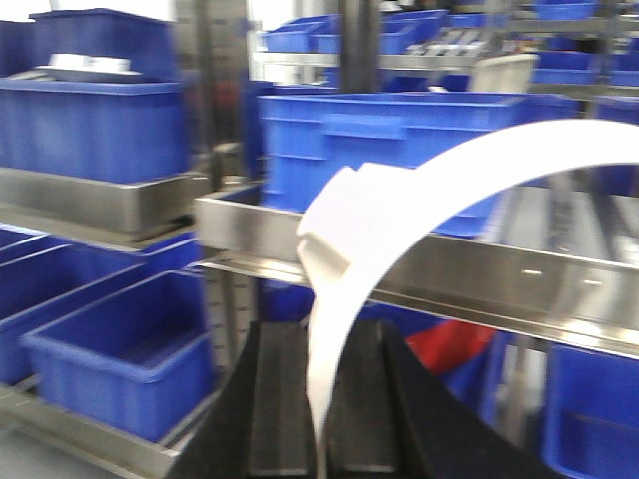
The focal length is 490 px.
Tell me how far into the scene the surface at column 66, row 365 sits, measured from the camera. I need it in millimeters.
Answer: 999 millimeters.
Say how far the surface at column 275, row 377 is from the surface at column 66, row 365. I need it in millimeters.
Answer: 1061 millimeters.
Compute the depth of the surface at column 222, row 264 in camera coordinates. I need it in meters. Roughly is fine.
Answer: 0.79 meters.
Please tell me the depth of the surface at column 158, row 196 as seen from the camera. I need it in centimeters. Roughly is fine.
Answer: 86 centimeters.
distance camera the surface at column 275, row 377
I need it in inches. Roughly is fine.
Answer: 4 inches.
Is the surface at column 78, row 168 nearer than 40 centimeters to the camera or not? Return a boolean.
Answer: False
